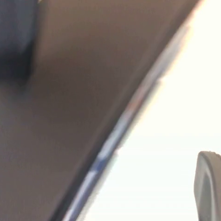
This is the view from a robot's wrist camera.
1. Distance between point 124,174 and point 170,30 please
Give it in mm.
The distance is about 79 millimeters.
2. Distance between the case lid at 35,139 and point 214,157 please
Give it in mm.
The distance is about 70 millimeters.
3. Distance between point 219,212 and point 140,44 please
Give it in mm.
The distance is about 83 millimeters.
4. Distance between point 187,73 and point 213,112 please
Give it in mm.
The distance is about 27 millimeters.
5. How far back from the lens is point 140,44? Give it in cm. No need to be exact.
It's roughly 13 centimeters from the lens.
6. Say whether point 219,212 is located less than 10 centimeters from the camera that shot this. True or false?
True.
